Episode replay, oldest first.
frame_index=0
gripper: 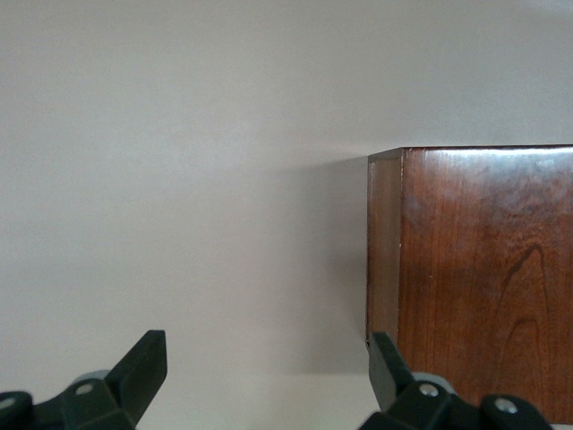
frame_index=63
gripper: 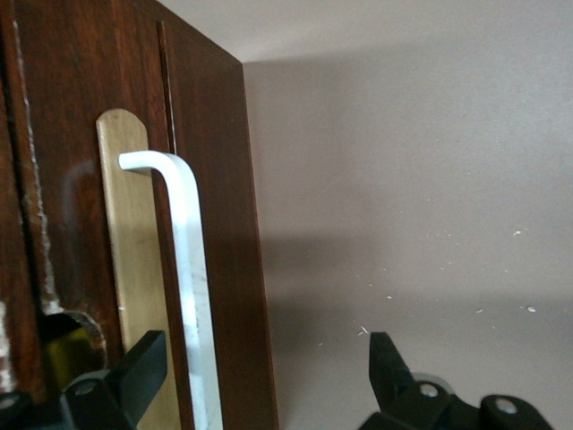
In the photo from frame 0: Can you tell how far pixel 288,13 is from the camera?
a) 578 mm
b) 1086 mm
a
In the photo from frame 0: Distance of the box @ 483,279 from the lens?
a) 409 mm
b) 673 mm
a
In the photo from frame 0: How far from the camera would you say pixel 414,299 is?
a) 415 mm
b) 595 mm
a
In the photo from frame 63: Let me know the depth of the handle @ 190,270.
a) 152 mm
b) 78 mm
a
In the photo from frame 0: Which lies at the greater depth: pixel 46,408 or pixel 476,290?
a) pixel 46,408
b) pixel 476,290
b
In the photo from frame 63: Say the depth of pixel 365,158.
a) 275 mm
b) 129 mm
a
